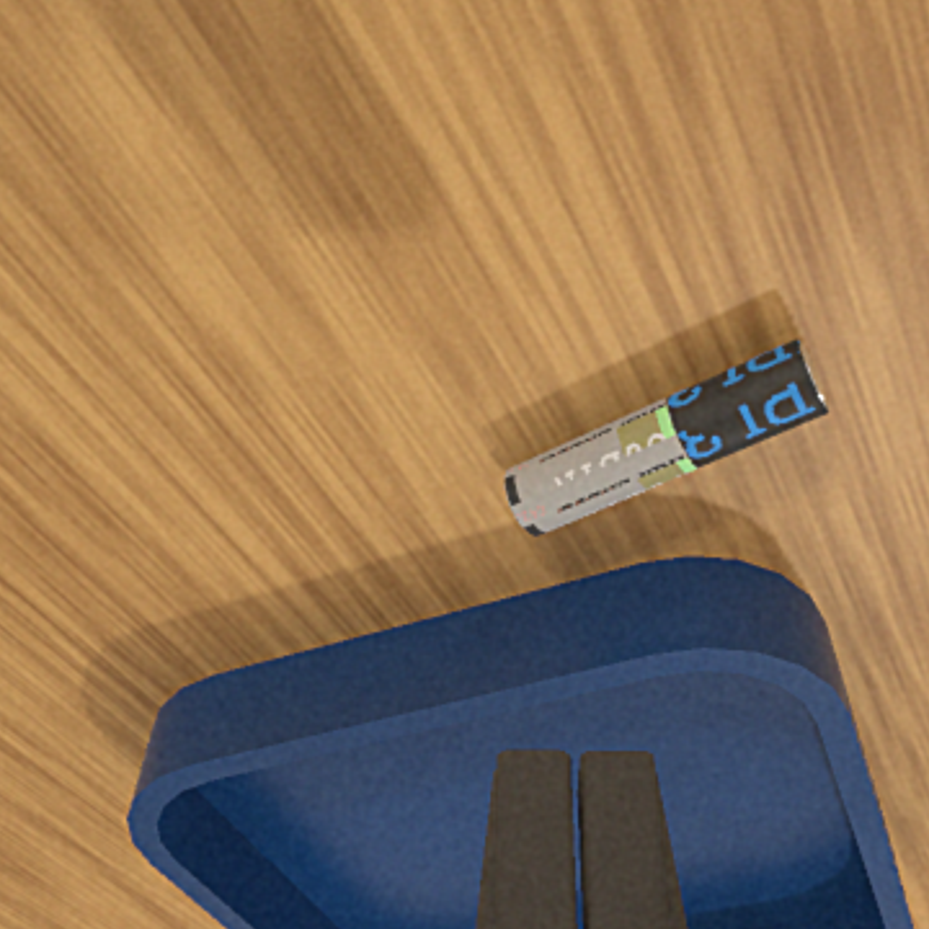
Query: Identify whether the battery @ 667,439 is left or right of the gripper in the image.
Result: The answer is right.
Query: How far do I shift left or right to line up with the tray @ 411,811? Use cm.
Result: 2.6 cm left or so.
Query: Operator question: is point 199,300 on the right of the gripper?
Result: no
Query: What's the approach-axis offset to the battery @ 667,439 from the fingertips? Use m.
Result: Looks like 0.045 m.
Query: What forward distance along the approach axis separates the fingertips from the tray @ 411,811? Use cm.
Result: Roughly 5.0 cm.
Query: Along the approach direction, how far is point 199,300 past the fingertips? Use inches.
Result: About 2.1 in, forward only.
